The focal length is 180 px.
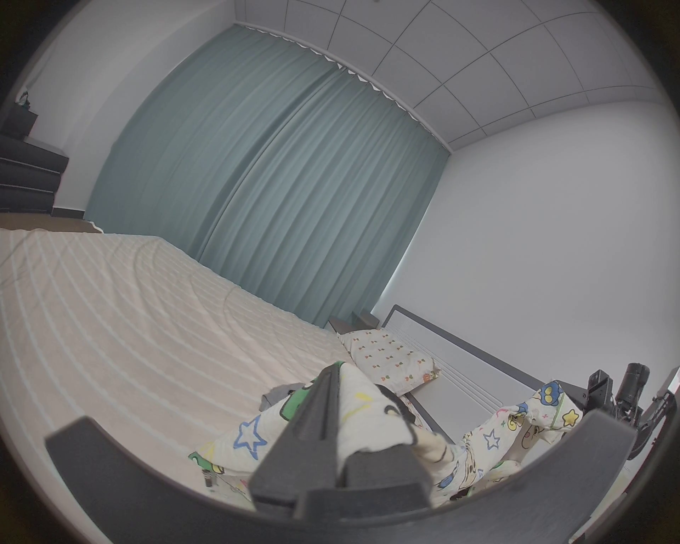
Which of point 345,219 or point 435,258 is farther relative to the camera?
point 345,219

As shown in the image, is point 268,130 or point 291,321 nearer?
point 291,321

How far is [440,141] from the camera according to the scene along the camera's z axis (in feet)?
5.951

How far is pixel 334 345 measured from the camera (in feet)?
3.880

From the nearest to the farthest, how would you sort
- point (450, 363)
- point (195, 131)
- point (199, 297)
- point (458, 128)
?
point (199, 297)
point (450, 363)
point (195, 131)
point (458, 128)

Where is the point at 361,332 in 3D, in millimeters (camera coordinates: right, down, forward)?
(173, 462, 1350)

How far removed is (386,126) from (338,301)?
1.957 m

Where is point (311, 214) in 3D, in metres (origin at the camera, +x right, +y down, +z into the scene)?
(-0.235, -0.510, 1.586)

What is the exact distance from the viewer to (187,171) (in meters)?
1.193

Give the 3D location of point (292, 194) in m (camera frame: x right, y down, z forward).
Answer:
(-0.402, -0.669, 1.512)

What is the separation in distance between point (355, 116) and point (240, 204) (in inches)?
56.86

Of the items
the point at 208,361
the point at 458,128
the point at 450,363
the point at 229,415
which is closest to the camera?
the point at 229,415

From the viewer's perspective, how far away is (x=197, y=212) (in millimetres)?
1277

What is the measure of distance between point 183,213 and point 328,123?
1564 mm

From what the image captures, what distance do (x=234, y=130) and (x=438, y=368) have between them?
2343 millimetres

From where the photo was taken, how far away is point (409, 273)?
1633 millimetres

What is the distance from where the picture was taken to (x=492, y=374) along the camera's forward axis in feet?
1.976

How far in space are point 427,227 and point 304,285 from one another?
1352 millimetres

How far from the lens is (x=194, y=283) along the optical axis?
85.7 centimetres

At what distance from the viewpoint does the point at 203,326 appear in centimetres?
59.8

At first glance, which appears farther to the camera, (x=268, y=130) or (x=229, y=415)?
(x=268, y=130)

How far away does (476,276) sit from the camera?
0.983 meters

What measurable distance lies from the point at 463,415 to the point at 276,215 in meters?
1.829
